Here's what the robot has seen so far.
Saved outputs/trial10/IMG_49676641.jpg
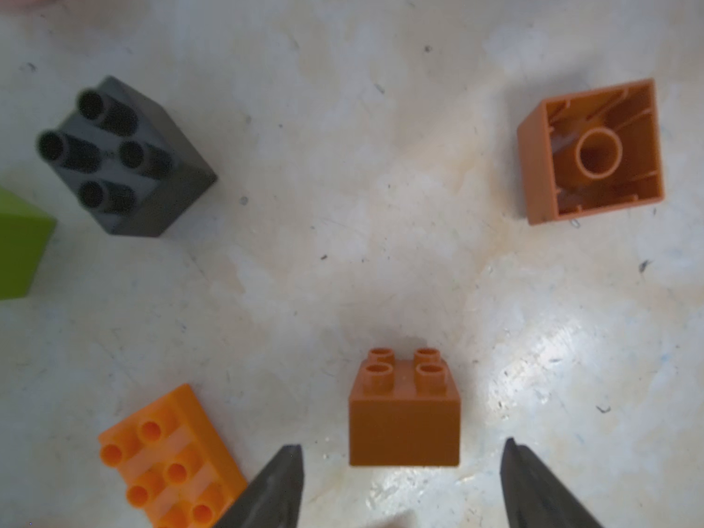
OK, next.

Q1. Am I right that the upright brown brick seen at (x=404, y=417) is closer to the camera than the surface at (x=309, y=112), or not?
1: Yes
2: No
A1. 1

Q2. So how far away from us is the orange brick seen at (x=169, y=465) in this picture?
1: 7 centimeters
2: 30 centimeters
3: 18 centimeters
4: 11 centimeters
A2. 4

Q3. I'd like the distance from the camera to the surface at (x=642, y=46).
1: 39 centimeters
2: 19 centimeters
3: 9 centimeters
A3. 3

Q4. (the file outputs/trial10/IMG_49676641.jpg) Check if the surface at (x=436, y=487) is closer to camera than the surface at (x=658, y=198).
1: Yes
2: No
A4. 2

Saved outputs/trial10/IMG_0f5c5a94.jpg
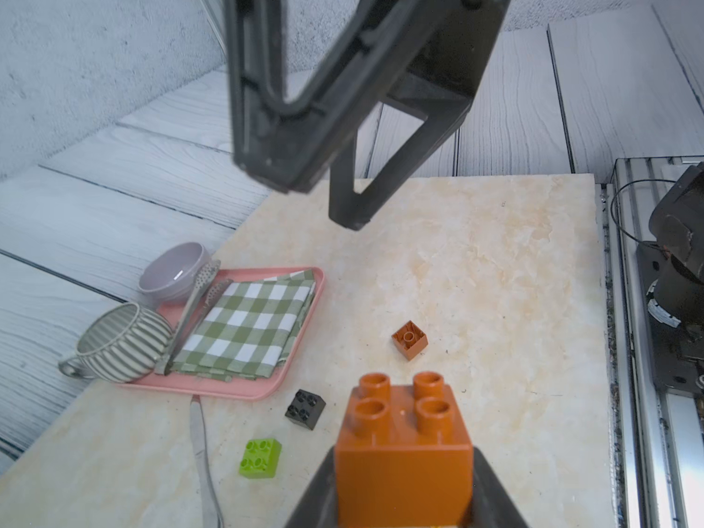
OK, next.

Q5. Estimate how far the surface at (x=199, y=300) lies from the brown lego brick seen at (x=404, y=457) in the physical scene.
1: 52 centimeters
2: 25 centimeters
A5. 1

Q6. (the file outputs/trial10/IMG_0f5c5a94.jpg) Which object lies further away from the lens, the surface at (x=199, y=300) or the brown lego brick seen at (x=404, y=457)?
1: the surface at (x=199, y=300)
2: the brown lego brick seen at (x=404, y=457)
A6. 1

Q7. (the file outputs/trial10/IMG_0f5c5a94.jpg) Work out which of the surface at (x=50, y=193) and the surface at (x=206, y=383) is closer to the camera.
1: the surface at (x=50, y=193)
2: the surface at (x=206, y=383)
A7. 2

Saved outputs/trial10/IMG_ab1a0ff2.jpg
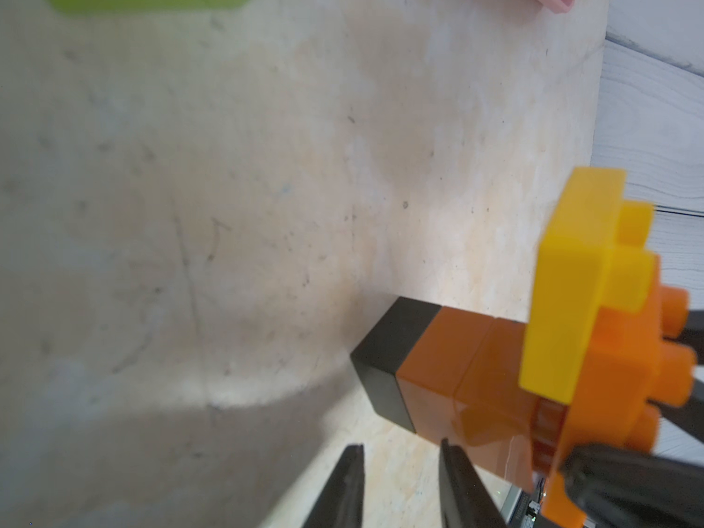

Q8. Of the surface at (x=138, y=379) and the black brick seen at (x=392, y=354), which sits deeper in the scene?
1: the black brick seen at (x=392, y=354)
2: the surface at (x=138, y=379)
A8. 1

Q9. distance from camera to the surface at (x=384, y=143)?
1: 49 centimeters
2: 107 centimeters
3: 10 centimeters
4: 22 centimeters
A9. 3

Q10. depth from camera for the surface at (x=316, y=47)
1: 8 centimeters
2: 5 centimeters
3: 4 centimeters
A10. 1

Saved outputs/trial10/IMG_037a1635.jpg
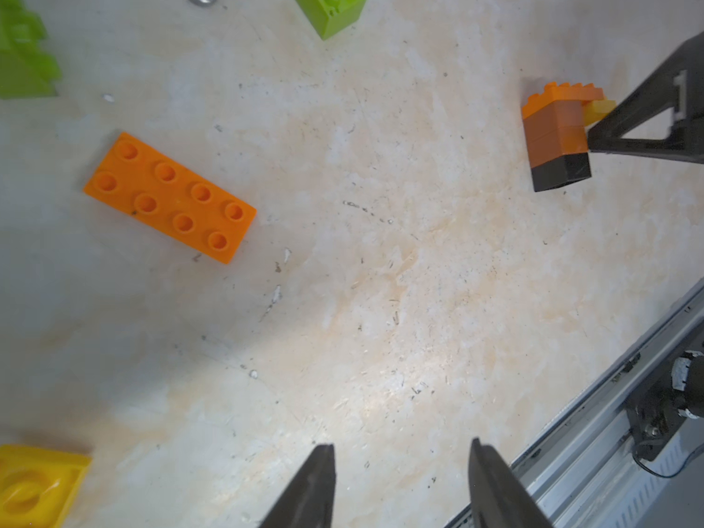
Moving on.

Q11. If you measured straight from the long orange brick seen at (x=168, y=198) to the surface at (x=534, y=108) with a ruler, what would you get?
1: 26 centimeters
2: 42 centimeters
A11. 1

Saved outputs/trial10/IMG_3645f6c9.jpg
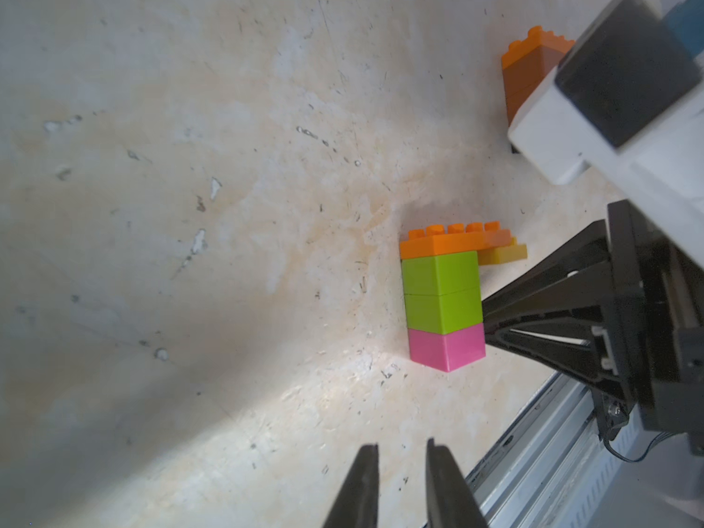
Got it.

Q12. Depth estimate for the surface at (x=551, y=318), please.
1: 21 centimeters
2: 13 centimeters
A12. 2

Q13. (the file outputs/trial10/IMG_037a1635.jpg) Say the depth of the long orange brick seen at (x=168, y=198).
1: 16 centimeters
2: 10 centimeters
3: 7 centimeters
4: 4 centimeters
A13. 1

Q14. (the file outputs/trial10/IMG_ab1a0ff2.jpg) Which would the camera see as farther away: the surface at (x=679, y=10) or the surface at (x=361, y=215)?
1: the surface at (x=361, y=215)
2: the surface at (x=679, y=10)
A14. 2

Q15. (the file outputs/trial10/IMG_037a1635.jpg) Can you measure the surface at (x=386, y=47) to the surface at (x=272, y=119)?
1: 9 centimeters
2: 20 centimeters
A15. 1

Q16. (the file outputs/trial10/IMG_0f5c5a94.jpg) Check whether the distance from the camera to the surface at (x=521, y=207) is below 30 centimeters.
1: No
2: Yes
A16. 1

